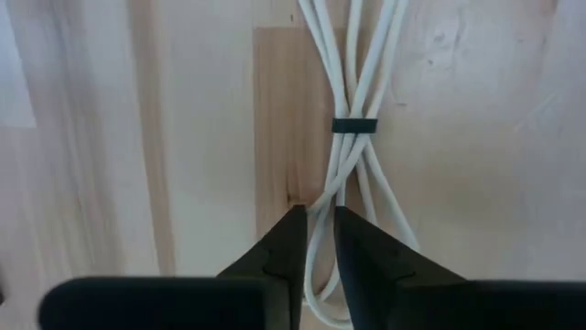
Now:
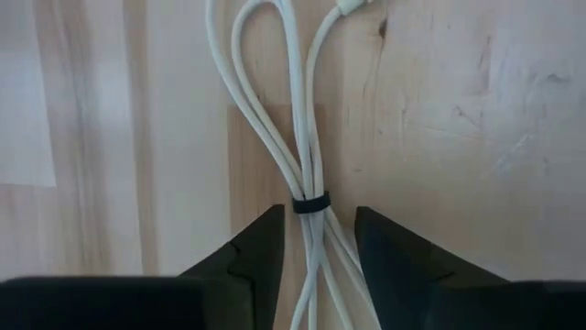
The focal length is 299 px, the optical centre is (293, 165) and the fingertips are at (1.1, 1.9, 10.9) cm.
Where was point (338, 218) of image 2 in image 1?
[376, 154]
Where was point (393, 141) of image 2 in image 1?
[443, 73]
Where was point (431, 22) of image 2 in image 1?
out of view
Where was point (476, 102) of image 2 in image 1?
[541, 24]
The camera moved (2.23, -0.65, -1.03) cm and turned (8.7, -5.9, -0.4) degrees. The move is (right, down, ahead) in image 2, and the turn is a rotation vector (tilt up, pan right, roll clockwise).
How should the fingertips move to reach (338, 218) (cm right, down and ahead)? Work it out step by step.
Match in image 1: (376, 154)
Lens distortion: small
With the camera's turn undone = (376, 154) rotated by (-8.7, 5.9, 0.4) degrees = (411, 201)
Parallax in x = 411 − 338 = 73 px
Pixels from centre = 411 − 293 = 118 px
Depth = (focal length × move right − pixels from centre × move ahead) / parallax = (299 × 2.23 − 118 × (-1.03)) / 73 = (666.77 − (-121.54)) / 73 = 788.31 / 73 = 10.8 cm
Right of the camera = (x − centre x) × depth / focal length = (338 − 293) × 10.8 / 299 = 1.6 cm
Down from the camera = (y − centre y) × depth / focal length = (218 − 165) × 10.8 / 299 = 1.9 cm
From the fingertips = (right, down, depth) − fingertips = (1.6, 1.9, 10.8) − (1.1, 1.9, 10.9) = (0.5, 0.0, -0.1) cm
Between the fingers? yes
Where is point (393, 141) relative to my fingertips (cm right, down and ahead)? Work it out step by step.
Match in image 1: (443, 73)
Lens distortion: small
With the camera's turn undone = (443, 73) rotated by (-8.7, 5.9, 0.4) degrees = (478, 118)
Parallax in x = 478 − 393 = 85 px
Pixels from centre = 478 − 293 = 185 px
Depth = (focal length × move right − pixels from centre × move ahead) / parallax = (299 × 2.23 − 185 × (-1.03)) / 85 = (666.77 − (-190.55)) / 85 = 857.32 / 85 = 10.1 cm
Right of the camera = (x − centre x) × depth / focal length = (393 − 293) × 10.1 / 299 = 3.4 cm
Down from the camera = (y − centre y) × depth / focal length = (141 − 165) × 10.1 / 299 = -0.8 cm
From the fingertips = (right, down, depth) − fingertips = (3.4, -0.8, 10.1) − (1.1, 1.9, 10.9) = (2.3, -2.7, -0.8) cm
Between the fingers? no
